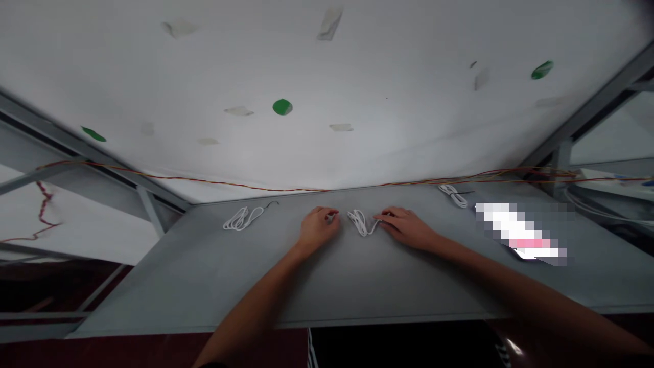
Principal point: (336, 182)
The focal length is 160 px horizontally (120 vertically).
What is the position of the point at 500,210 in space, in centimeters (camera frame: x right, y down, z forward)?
(51.0, 11.5, 50.9)

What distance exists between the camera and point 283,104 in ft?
1.07

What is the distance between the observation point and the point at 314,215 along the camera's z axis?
0.37 m

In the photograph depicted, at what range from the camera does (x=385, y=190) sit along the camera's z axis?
552 mm

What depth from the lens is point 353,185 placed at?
54.9 cm

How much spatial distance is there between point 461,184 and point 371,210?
0.964 ft

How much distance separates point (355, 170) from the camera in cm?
51.0

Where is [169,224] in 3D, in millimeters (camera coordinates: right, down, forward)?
(-564, 188, 552)

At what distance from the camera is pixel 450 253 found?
0.983 feet

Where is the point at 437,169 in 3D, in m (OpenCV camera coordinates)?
(0.307, -0.052, 0.498)

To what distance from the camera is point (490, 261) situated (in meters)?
0.28

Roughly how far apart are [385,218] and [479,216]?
0.23 m

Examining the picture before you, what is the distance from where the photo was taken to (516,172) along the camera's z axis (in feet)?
1.71

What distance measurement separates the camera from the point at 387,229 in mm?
392
